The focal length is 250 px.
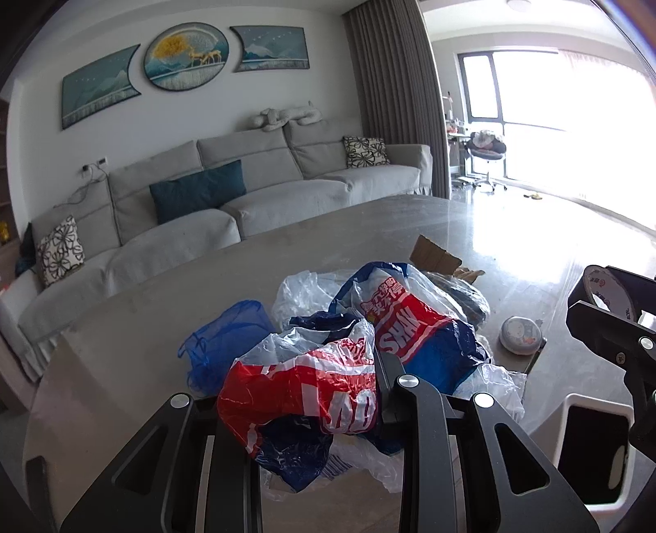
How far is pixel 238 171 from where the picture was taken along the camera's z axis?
1490mm

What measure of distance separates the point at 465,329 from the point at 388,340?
3.6cm

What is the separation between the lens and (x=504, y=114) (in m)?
2.384

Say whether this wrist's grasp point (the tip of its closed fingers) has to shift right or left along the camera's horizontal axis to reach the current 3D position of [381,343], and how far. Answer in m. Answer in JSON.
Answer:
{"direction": "right", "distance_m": 0.025}

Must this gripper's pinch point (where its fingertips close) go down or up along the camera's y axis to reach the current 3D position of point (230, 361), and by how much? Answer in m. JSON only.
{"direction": "down", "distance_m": 0.055}

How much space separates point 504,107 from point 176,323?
417.8cm

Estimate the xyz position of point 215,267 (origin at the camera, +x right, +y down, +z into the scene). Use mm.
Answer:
(-261, -16, 536)

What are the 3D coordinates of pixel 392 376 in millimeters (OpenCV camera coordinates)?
(21, 34, 77)

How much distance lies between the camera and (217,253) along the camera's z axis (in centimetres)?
61.2

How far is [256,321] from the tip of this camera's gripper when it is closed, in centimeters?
16.6

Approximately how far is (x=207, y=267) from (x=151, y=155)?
1.618m

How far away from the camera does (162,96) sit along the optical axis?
1.265m

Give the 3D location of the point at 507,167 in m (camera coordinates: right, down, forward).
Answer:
(2.631, -1.569, 2.780)

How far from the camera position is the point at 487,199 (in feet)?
7.407

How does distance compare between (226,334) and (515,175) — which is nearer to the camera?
(226,334)

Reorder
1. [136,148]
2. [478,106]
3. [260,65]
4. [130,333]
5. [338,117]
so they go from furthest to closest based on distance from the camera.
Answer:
[478,106] > [338,117] > [260,65] > [136,148] > [130,333]

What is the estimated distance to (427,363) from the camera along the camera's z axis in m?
0.096

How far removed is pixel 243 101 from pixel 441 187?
189.4 cm

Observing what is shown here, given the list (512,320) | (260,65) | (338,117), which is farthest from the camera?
(338,117)

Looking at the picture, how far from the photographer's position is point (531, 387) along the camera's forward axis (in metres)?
0.168

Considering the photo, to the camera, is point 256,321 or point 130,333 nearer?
point 256,321

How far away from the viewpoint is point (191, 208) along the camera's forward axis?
1349 mm

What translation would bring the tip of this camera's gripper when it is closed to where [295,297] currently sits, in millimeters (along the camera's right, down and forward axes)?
(-34, -11, 124)

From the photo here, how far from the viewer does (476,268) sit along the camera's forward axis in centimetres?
38.0

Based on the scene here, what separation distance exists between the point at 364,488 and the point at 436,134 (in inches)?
92.57

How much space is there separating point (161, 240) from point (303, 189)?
0.824m
